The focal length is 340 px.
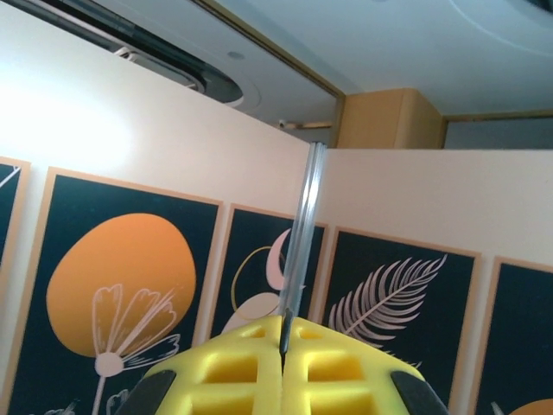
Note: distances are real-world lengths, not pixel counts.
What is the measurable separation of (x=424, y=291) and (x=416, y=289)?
0.018 meters

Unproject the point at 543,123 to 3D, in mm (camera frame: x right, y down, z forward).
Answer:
(2370, -759, 2980)

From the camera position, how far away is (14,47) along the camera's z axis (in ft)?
1.480

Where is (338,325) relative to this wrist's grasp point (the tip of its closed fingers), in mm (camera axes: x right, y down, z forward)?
(151, 245, 726)

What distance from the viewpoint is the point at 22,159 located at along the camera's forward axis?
47.2 cm

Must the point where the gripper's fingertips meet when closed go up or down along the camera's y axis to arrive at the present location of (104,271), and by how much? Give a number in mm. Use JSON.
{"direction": "down", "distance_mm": 71}

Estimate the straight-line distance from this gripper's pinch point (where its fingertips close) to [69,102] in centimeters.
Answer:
54.8

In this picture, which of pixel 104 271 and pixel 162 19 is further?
pixel 162 19

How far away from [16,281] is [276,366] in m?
0.563

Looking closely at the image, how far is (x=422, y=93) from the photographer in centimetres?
306.0

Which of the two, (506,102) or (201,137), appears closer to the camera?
(201,137)

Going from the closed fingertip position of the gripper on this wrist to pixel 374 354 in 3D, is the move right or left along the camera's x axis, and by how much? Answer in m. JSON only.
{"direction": "right", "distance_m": 0.019}

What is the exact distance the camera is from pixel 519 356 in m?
0.578

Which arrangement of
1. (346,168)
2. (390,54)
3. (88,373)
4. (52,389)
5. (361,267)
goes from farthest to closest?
(390,54) > (346,168) > (361,267) > (88,373) > (52,389)

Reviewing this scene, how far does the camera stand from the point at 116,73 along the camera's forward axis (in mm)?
545

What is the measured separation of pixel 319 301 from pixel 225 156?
17.00 inches

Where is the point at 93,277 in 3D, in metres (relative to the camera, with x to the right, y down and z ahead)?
(-0.300, 0.113, 0.561)

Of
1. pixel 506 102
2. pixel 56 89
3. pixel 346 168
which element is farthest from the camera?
pixel 506 102

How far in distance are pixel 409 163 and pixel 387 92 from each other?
2.645 metres

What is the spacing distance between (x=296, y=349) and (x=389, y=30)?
2595mm

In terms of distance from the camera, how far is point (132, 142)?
0.578m

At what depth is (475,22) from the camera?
2024mm

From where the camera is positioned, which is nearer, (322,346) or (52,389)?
(322,346)

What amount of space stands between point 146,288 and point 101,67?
1.254 ft

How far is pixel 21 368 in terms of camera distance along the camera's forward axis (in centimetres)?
50.4

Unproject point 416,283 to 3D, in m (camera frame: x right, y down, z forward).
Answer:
(0.295, 0.154, 0.711)

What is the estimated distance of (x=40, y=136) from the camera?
483 millimetres
